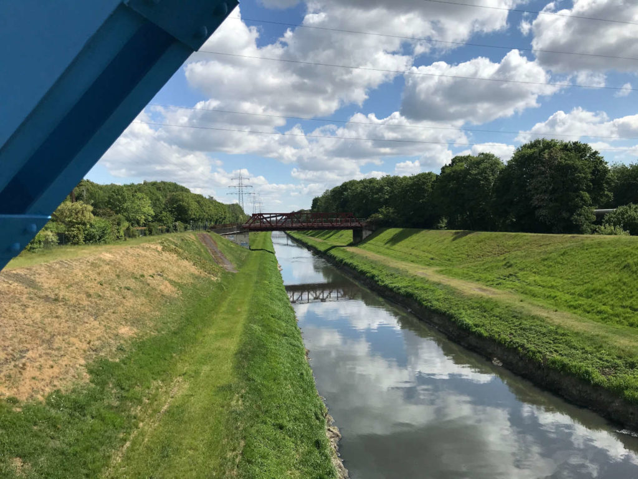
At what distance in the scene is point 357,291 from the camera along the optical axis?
37.2 metres

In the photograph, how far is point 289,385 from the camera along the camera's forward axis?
44.3ft

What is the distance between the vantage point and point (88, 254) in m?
21.5

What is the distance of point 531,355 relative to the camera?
55.0 ft

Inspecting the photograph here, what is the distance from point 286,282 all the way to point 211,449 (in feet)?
113

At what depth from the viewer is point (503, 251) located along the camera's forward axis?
3559cm

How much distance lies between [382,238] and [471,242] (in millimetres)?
23686

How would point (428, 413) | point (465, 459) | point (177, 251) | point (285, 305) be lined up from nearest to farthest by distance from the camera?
1. point (465, 459)
2. point (428, 413)
3. point (285, 305)
4. point (177, 251)

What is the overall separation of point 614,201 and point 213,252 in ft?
194

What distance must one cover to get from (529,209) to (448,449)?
40.3 meters

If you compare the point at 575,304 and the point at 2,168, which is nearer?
the point at 2,168

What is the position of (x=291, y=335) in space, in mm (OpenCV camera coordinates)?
(-1361, 4801, 19875)

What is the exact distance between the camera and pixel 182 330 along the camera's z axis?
57.8 ft

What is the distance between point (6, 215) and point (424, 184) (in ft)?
234

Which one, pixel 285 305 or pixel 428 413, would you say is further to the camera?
pixel 285 305

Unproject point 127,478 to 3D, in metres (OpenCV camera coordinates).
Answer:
(-4.00, 4.99, 8.27)

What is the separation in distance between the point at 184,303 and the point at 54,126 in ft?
66.7

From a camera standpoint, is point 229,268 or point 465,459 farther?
point 229,268

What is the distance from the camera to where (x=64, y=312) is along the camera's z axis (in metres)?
13.9

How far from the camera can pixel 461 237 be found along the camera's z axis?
46469 millimetres

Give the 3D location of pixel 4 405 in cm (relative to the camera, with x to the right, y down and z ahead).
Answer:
(-692, 366, 872)

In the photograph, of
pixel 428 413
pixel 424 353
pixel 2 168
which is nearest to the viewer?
pixel 2 168

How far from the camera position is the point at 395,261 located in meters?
45.4
